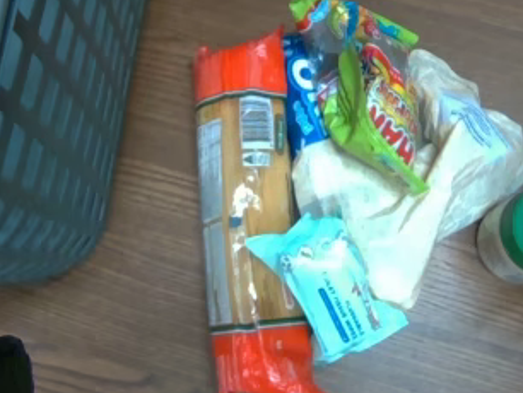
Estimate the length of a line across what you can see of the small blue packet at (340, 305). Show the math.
True span ~ 10.3 cm
Edges: (294, 227), (365, 348)
Span in the image = sqrt((365 - 294)**2 + (348 - 227)**2) = 140 px
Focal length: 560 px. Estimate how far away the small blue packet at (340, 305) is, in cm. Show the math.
Depth = focal length * true span / span in the image = 560 * 10.3 / 140 = 41.2 cm
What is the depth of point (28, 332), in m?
0.441
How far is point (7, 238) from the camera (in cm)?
28.4
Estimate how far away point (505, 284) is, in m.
0.459
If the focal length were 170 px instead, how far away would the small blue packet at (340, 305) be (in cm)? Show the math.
Depth = focal length * true span / span in the image = 170 * 10.3 / 140 = 12.5 cm
